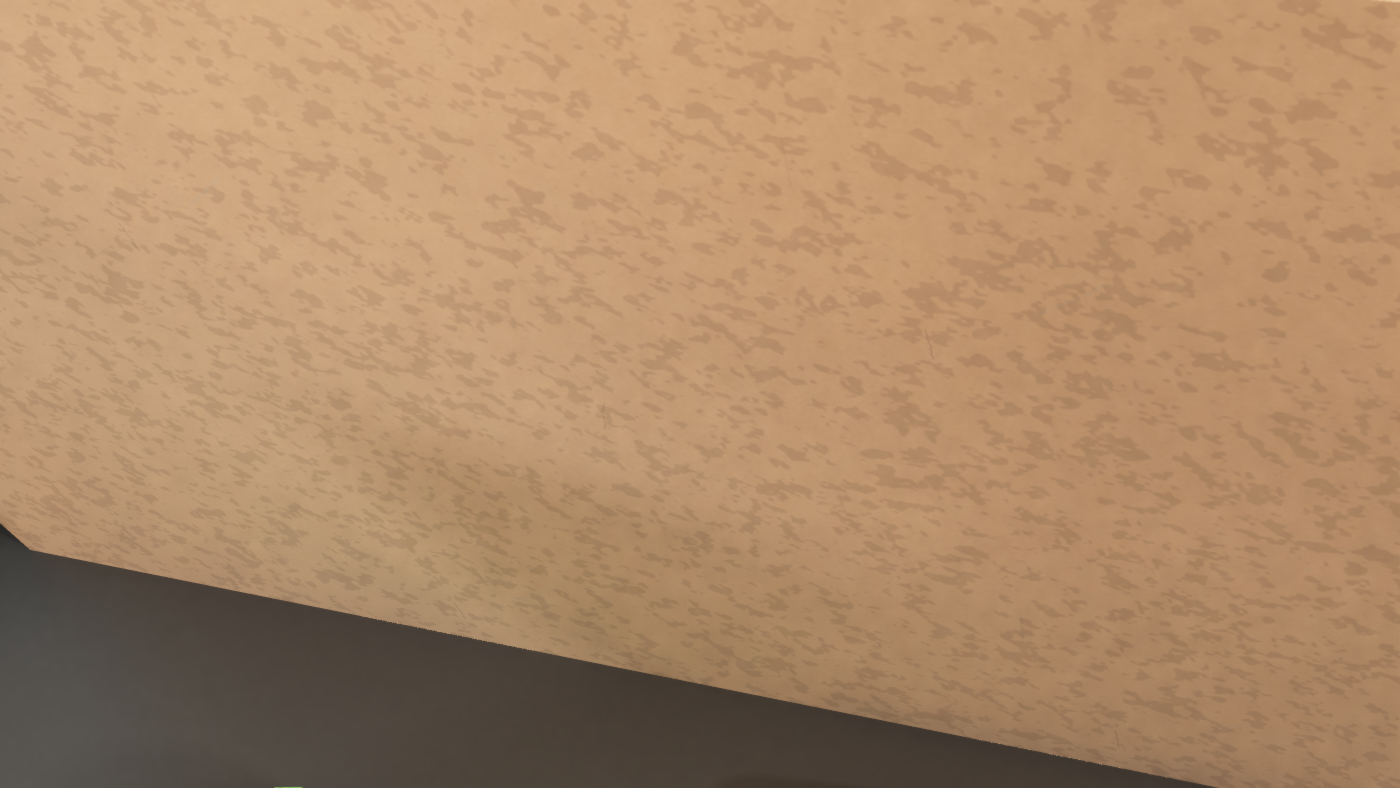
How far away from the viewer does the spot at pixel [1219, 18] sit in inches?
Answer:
approx. 10.5in
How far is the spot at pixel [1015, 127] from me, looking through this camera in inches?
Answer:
approx. 11.6in
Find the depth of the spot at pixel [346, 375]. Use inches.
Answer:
approx. 16.6in
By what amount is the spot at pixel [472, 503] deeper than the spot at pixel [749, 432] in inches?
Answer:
approx. 2.5in
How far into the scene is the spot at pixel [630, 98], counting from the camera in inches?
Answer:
approx. 12.5in
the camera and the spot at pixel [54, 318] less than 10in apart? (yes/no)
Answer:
no
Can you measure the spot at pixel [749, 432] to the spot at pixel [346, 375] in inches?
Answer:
approx. 2.8in
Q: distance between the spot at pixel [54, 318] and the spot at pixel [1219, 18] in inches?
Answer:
approx. 9.3in
